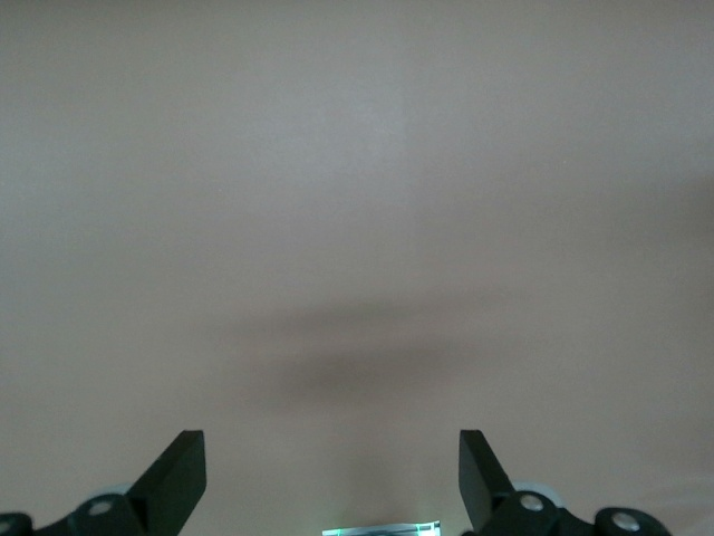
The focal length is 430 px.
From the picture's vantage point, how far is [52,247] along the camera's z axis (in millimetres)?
618

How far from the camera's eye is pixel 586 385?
651 millimetres

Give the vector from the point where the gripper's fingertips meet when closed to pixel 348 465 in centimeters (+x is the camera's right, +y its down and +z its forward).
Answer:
(-0.8, 23.7, 50.6)

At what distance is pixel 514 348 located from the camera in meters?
0.645

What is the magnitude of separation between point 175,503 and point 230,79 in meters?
0.574

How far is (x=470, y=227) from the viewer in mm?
620

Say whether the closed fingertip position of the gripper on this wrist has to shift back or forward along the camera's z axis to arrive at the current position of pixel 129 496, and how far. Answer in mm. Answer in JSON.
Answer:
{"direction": "back", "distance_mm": 51}

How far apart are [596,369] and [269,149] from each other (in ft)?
1.898

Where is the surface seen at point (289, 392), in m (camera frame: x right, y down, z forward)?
(-0.108, 0.182, 0.656)

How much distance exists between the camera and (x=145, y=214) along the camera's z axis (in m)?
0.612

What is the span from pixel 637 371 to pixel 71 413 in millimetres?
863

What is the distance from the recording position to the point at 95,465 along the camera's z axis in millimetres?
671

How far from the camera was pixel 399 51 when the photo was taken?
0.579 m

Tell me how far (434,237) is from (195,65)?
1.320 ft

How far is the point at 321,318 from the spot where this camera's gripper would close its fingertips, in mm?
479

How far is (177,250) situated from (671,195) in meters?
0.710

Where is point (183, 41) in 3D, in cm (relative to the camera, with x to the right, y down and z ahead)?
(-23.7, -30.9, 57.3)

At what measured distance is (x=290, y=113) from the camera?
0.591 m

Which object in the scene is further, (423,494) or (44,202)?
(423,494)

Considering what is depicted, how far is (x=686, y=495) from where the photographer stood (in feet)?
2.201

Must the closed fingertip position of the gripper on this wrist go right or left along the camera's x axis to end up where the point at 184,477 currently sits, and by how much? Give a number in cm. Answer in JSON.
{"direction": "left", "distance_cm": 4.5}

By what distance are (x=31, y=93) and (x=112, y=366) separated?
1.304 feet

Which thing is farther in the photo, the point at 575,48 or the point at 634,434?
the point at 634,434

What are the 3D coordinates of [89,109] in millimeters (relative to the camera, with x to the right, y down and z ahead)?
(-371, -223, 587)
